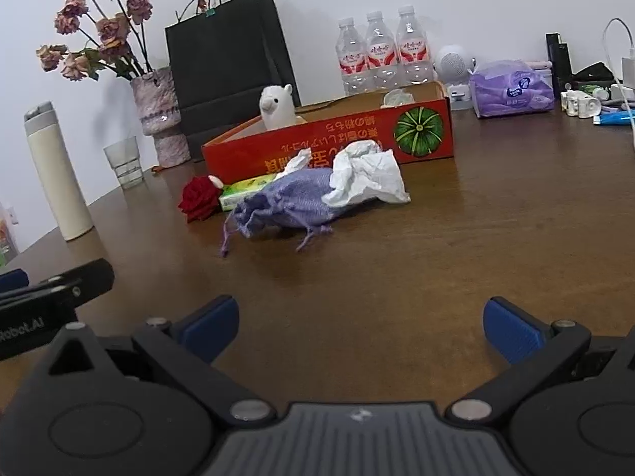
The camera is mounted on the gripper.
Query: How wide does the hand have to open to take the crumpled white tissue paper (centimeters)? Just the number.
Result: 6.2
Query: Quick check: how far is the crumpled white tissue paper at (370, 175) from the lilac knitted drawstring pouch at (290, 208) (centimeters)? Just the number.
Result: 7.8
